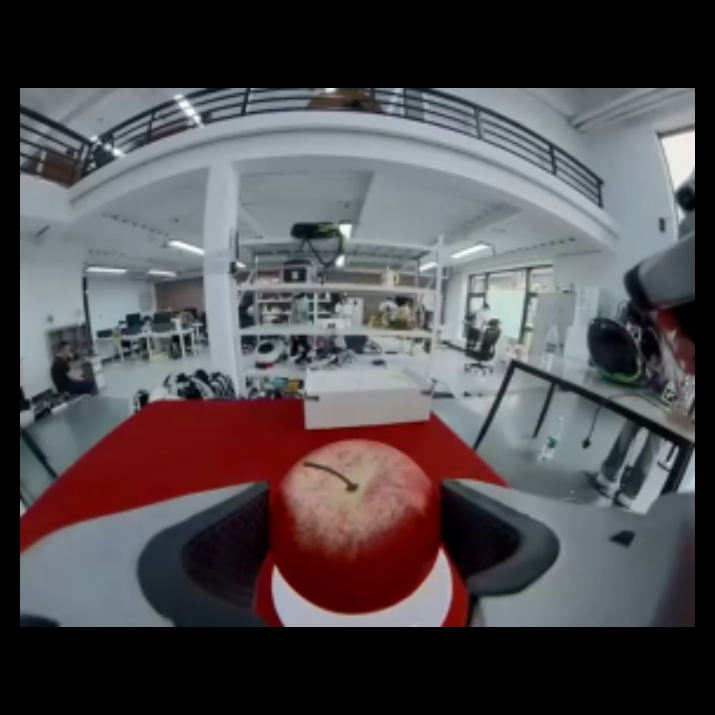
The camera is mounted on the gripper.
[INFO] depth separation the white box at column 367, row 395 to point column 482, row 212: 2.4 metres
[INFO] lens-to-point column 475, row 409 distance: 2.2 metres
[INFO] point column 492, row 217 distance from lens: 2.8 metres
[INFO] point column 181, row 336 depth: 4.5 metres
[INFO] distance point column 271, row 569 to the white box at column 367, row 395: 0.3 metres
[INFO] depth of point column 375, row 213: 3.3 metres
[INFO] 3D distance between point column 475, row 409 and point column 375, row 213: 3.3 metres
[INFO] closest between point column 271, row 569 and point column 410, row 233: point column 271, row 569
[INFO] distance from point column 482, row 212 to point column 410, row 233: 1.6 metres
